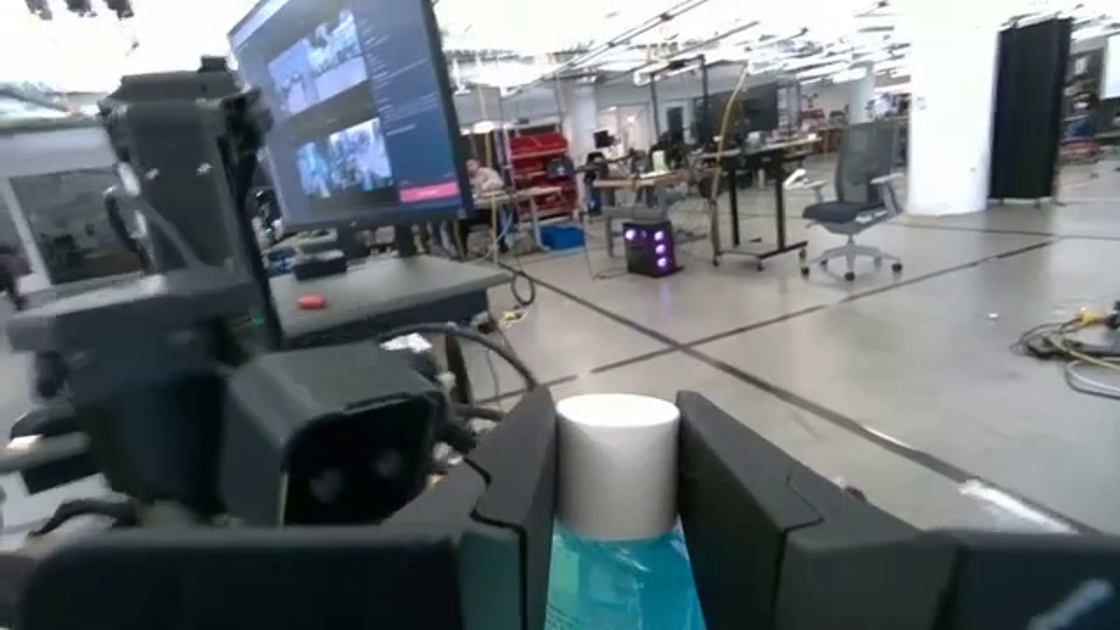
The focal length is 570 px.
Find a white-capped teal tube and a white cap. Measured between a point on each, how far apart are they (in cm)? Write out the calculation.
White-capped teal tube: at (620, 576), depth ≈ 9.2 cm
White cap: at (616, 448), depth ≈ 8.9 cm
Gap across the image ≈ 2.1 cm
Depth gap = 9.2 - 8.9 = 0.3 cm
Distance = √(gap across the image² + depth gap²) = √(2.1² + 0.3²) = 2.1 cm
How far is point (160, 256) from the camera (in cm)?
27.5
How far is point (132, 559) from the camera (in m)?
0.04
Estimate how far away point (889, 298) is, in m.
3.57
